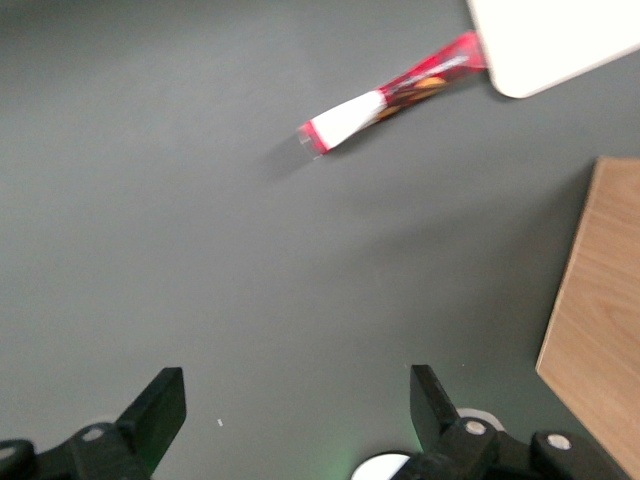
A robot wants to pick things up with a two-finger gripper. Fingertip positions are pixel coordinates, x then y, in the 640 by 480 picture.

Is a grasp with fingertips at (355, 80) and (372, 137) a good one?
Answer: Yes

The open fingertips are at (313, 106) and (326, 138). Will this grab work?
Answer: No

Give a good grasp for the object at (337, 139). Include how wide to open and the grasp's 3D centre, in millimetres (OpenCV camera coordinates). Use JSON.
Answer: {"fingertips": [[380, 74], [396, 111]], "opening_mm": 44, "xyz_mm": [75, -172, 438]}

